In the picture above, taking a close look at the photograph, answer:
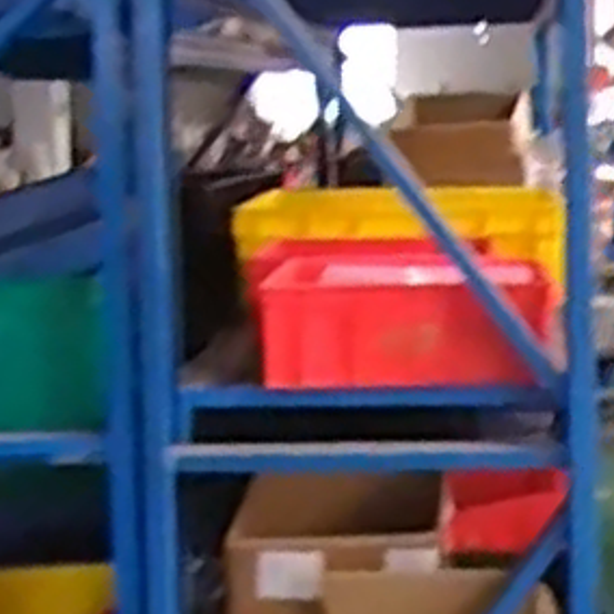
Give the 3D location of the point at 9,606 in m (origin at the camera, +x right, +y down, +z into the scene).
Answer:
(-0.467, 0.471, 2.233)

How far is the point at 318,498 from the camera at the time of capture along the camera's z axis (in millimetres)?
1904

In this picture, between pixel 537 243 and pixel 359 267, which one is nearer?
pixel 359 267

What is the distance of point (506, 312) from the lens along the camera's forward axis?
5.699ft

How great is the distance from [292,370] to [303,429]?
0.315 feet

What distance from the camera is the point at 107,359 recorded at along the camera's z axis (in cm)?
194.7

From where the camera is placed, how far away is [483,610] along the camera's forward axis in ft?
5.856

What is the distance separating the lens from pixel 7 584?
2.231 m

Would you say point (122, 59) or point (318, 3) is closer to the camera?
point (122, 59)

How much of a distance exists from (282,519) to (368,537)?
127 millimetres

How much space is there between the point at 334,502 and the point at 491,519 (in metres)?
0.357

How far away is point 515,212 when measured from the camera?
2.283m

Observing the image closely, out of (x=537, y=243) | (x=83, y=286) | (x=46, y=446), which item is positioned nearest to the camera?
(x=46, y=446)

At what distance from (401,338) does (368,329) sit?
0.160 ft

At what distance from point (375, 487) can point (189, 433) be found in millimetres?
287

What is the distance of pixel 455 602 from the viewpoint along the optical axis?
1819 mm

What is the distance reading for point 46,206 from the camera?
203.6cm

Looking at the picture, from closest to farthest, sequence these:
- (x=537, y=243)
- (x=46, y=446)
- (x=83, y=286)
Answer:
(x=46, y=446) → (x=83, y=286) → (x=537, y=243)

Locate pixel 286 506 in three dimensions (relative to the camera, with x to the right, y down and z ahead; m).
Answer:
(-0.026, 0.280, 1.916)

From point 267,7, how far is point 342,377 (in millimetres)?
551

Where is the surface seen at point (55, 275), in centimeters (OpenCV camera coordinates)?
(-35.8, -4.8, 194.6)

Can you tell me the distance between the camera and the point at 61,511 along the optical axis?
265.8 cm
